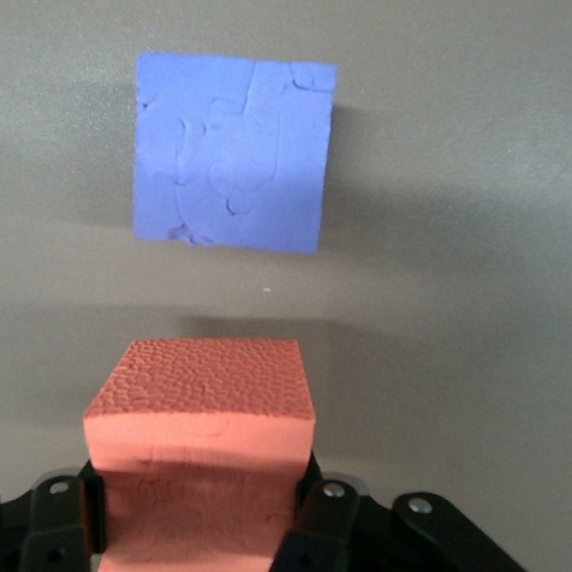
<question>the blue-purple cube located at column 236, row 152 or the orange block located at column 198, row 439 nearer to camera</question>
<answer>The orange block is nearer the lens.</answer>
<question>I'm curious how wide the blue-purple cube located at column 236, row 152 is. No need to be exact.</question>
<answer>I'd estimate 6 centimeters.</answer>
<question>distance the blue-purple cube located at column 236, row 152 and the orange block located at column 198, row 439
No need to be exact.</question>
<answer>It comes to 9 centimeters.</answer>
